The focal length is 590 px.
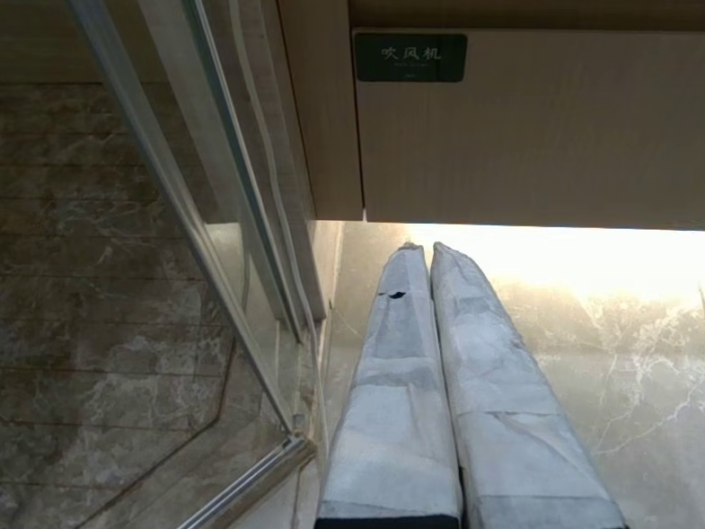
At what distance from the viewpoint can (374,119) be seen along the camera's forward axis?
0.58 m

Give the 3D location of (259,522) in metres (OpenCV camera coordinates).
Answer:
(-0.112, 0.313, 0.698)

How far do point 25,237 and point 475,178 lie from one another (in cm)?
72.1

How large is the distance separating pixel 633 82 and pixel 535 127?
3.68 inches

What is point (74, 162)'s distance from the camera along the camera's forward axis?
1036 millimetres

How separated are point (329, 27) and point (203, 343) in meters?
0.48

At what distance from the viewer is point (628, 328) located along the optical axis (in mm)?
823

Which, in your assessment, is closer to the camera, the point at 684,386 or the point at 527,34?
the point at 527,34

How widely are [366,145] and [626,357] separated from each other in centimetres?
48.5

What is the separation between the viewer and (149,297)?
87.1cm

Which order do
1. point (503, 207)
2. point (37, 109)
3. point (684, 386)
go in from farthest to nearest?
point (37, 109) → point (684, 386) → point (503, 207)

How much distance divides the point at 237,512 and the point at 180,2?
0.56m

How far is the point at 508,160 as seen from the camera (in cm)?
61.6

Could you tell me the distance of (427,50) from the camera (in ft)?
1.69

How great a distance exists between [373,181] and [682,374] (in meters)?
0.51

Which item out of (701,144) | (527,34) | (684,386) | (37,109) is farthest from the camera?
(37,109)

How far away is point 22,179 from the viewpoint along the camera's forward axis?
102.2 centimetres

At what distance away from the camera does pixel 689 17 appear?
472 millimetres

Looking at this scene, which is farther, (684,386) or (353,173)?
(684,386)

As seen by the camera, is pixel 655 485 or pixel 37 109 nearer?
pixel 655 485

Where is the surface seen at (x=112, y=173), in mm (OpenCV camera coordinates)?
(-402, -151, 1015)

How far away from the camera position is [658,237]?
2.953 feet

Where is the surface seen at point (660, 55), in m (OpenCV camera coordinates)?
(0.266, -0.180, 0.502)
